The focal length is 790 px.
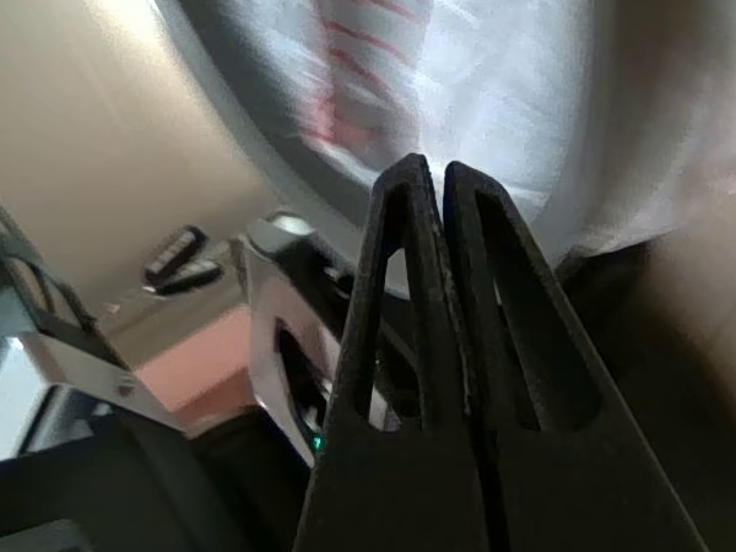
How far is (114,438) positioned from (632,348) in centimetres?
39.2

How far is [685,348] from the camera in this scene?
62.4 cm

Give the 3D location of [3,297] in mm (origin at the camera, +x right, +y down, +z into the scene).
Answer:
(-269, 15, 588)

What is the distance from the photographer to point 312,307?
532 millimetres

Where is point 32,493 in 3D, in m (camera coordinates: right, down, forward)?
(-0.189, 0.122, 0.457)

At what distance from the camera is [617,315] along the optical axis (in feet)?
2.091

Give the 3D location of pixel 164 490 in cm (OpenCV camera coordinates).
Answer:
(-12.7, 13.3, 50.6)

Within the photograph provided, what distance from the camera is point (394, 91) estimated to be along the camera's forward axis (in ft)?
0.833

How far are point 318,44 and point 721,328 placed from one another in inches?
16.93

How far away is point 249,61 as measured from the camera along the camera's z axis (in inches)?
11.89

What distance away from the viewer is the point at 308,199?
0.916 feet

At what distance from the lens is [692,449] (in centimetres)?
59.4

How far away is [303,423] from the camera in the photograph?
66.8cm

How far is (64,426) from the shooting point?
52.8 centimetres
